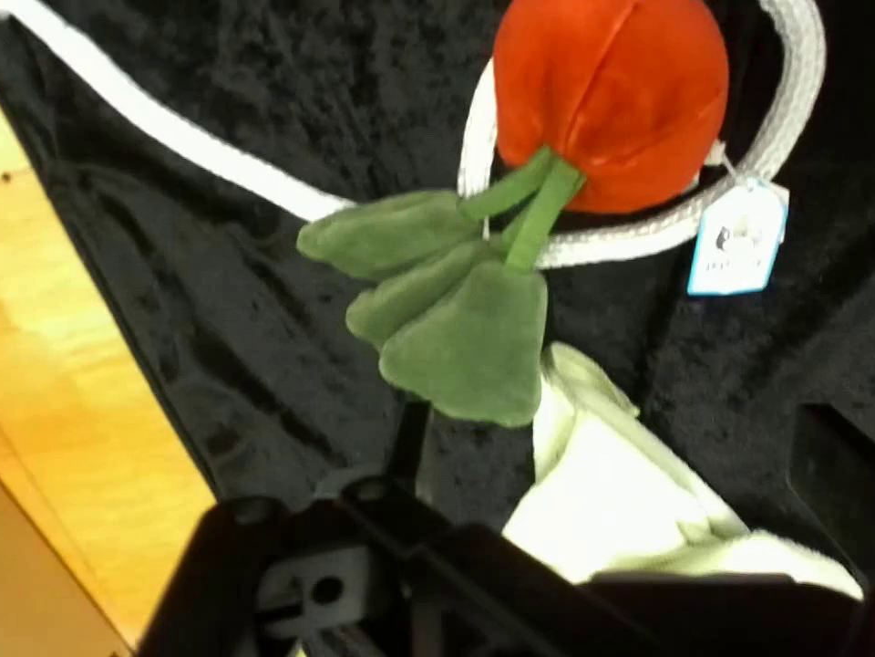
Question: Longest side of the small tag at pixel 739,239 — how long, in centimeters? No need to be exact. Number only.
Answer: 5

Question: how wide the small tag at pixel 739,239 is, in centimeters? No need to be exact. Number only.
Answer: 3

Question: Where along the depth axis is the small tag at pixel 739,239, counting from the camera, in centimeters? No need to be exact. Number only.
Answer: 27

